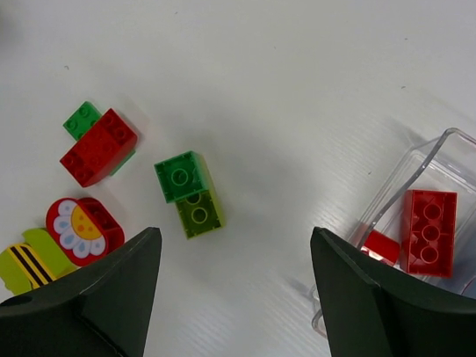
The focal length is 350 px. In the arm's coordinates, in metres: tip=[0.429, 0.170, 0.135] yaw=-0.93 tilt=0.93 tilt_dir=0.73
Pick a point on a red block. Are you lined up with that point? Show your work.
Red block: pixel (429, 210)
Going straight down, the gripper lands at: (257, 223)
Gap right in the picture ≈ 0.132 m
Gap up in the picture ≈ 0.011 m
Picture right, in the arm's axes = (cos(yaw), sin(yaw)) = (cos(-0.93), sin(-0.93)) = (0.598, -0.802)
Picture up, in the arm's axes = (-sin(yaw), cos(yaw)) = (0.802, 0.598)
Move = gap right * picture right + gap up * picture up = 0.132 * (0.598, -0.802) + 0.011 * (0.802, 0.598) = (0.088, -0.099) m
Target = tip + move = (0.429, 0.170) + (0.088, -0.099) = (0.517, 0.071) m
Length of the move = sqrt(0.088^2 + (-0.099)^2) = 0.132 m
Lined up (within 0.02 m)? 0.132 >= 0.02, so no
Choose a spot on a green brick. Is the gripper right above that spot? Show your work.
Green brick: pixel (183, 177)
Going straight down, the gripper lands at: (257, 223)
Gap right in the picture ≈ -0.055 m
Gap up in the picture ≈ 0.037 m
Picture right, in the arm's axes = (cos(yaw), sin(yaw)) = (cos(-0.93), sin(-0.93)) = (0.598, -0.802)
Picture up, in the arm's axes = (-sin(yaw), cos(yaw)) = (0.802, 0.598)
Move = gap right * picture right + gap up * picture up = -0.055 * (0.598, -0.802) + 0.037 * (0.802, 0.598) = (-0.003, 0.066) m
Target = tip + move = (0.429, 0.170) + (-0.003, 0.066) = (0.426, 0.236) m
Length of the move = sqrt((-0.003)^2 + 0.066^2) = 0.066 m
Lined up (within 0.02 m)? 0.066 >= 0.02, so no
